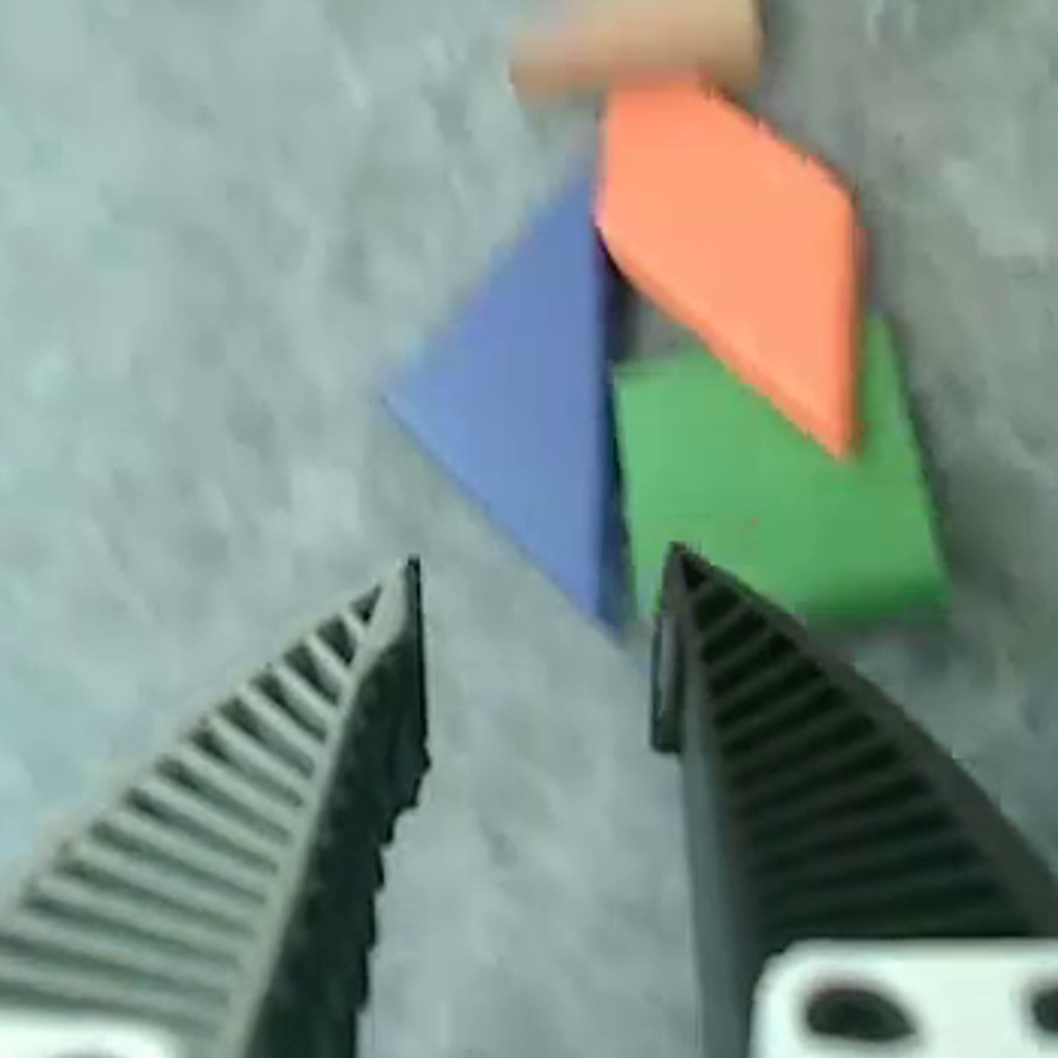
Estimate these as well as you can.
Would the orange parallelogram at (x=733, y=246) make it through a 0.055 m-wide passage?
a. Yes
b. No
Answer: a. Yes
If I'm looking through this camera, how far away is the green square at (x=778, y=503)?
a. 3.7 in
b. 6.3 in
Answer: b. 6.3 in
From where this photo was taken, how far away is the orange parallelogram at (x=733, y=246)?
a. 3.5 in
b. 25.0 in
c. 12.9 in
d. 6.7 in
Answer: d. 6.7 in
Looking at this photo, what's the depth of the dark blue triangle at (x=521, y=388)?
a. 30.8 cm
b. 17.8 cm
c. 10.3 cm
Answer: b. 17.8 cm
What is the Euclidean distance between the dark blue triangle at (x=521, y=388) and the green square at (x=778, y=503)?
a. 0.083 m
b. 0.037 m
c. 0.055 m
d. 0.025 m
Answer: b. 0.037 m
